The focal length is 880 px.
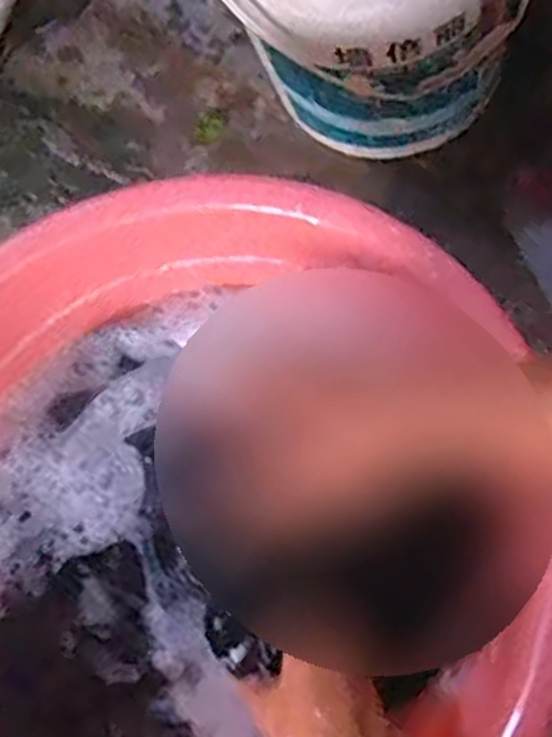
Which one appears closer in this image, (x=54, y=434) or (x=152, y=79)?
(x=54, y=434)

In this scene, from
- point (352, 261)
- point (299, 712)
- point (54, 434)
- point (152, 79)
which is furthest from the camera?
point (152, 79)

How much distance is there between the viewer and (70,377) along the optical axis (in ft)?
2.20

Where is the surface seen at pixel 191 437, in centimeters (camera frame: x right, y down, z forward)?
(-5.7, 4.6, 64.9)

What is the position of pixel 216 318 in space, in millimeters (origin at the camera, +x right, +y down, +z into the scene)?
(-42, -39, 662)

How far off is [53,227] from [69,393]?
0.12m

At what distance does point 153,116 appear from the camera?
3.309 feet

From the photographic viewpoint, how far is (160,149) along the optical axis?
99.9 cm

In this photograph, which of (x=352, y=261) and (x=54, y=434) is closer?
(x=352, y=261)

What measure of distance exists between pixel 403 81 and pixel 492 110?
0.513 feet

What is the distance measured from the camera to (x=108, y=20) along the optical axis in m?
1.06

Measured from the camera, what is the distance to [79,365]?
67.2 centimetres

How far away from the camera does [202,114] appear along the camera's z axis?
1.00 m

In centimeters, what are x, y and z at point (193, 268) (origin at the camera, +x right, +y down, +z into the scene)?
(-5.9, -7.5, 65.6)

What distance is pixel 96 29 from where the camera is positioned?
105.5 centimetres

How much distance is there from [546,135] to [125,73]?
0.49m

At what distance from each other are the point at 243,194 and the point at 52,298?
0.16m

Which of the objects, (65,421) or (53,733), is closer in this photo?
(53,733)

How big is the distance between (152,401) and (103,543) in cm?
10.2

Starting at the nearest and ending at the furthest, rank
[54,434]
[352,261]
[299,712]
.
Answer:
[299,712]
[352,261]
[54,434]

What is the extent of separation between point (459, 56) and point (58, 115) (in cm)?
48.5

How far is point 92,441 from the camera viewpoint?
65.4 centimetres

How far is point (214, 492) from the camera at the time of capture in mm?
634
